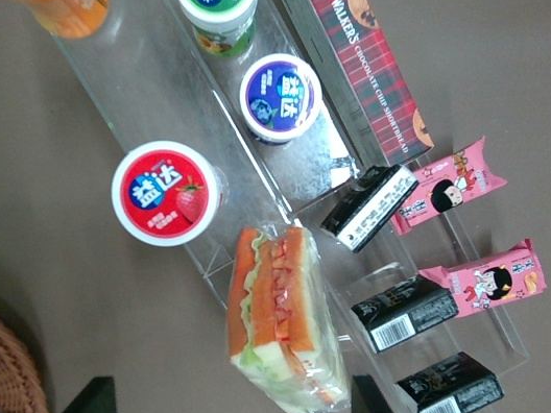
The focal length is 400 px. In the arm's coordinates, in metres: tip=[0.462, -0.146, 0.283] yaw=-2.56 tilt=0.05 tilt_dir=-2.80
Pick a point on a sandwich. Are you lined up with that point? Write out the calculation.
Sandwich: pixel (282, 339)
Going straight down, the gripper lands at: (238, 331)
Error right in the image ≈ 0.021 m
Error up in the image ≈ 0.001 m
Image right, in the arm's axes = (cos(yaw), sin(yaw)) = (cos(-2.56), sin(-2.56)) = (-0.836, -0.549)
Image up, in the arm's axes = (-sin(yaw), cos(yaw)) = (0.549, -0.836)
Move = error right × image right + error up × image up = 0.021 × (-0.836, -0.549) + 0.001 × (0.549, -0.836) = (-0.017, -0.012) m
New position = tip + move = (0.462, -0.146) + (-0.017, -0.012) = (0.445, -0.158) m
Distance to move = √((-0.017)² + (-0.012)²) = 0.021 m
Lined up (within 0.02 m)? 0.021 ≥ 0.02, so no
